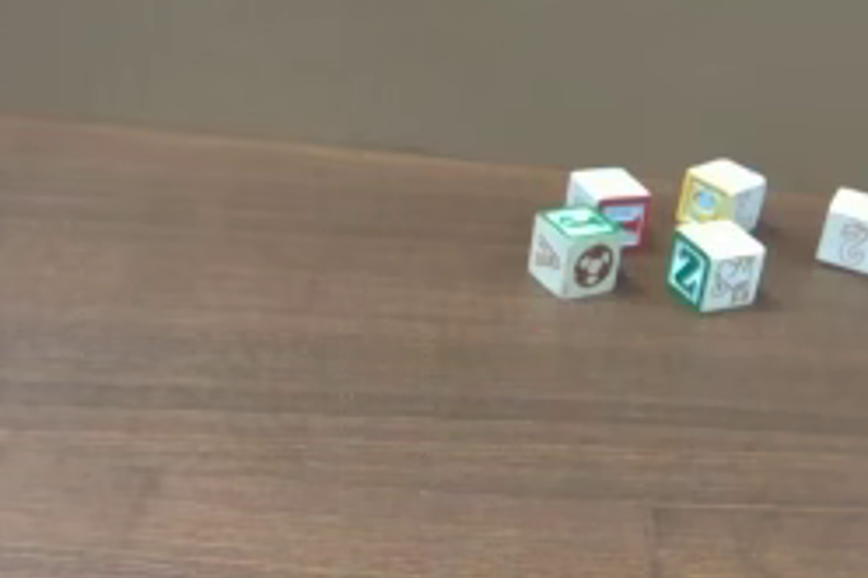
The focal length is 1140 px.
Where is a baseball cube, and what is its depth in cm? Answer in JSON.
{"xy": [575, 236], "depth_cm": 49.2}
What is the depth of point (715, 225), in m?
0.511
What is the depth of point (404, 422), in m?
0.411
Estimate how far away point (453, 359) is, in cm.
44.9
